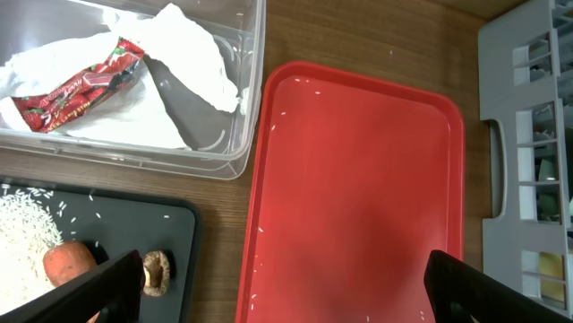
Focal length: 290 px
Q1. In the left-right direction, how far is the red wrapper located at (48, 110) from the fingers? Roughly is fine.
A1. left 23 centimeters

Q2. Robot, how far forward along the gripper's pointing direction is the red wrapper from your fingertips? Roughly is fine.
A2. 20 centimeters

